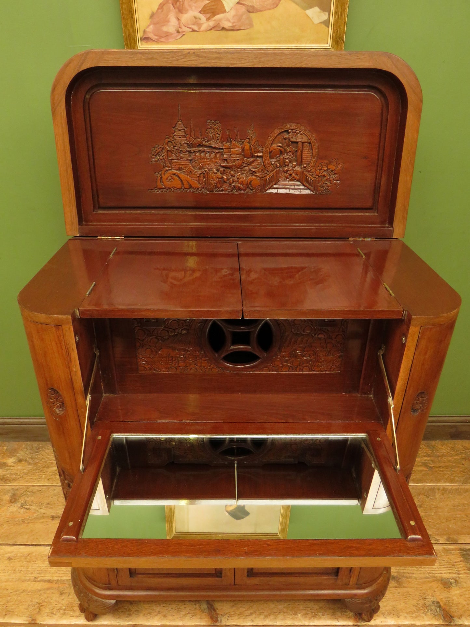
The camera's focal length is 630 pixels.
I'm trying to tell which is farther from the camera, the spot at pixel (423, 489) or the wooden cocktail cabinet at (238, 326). the spot at pixel (423, 489)
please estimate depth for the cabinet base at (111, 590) about 166 centimeters
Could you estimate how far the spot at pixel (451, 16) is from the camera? about 168 centimeters
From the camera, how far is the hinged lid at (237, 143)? about 160 centimeters
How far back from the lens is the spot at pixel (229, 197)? about 165 centimeters
